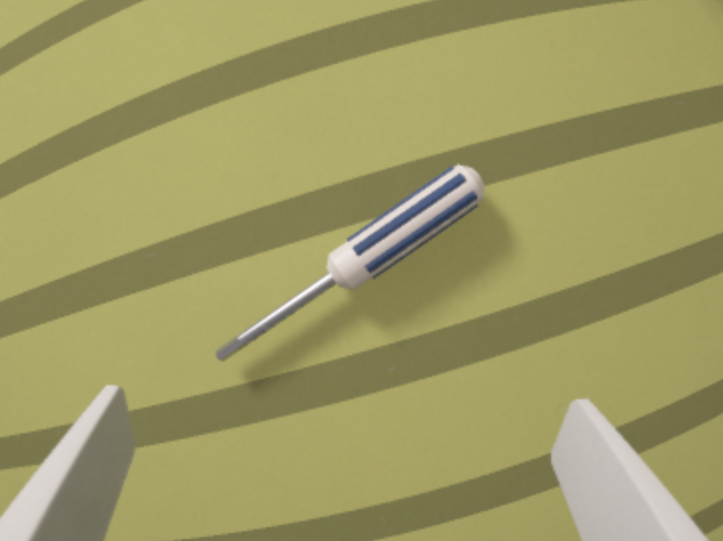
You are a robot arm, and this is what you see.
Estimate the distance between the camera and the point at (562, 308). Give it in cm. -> About 16.2 cm.
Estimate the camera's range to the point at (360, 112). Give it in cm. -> About 16.2 cm.
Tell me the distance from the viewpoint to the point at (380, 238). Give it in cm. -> About 14.9 cm.
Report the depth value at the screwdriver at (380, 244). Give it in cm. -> About 14.9 cm.
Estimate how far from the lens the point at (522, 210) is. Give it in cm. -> About 16.2 cm.
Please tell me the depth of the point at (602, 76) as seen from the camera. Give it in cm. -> About 16.0 cm.
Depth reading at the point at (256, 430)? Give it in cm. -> About 16.5 cm.
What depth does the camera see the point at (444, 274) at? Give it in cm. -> About 16.3 cm.
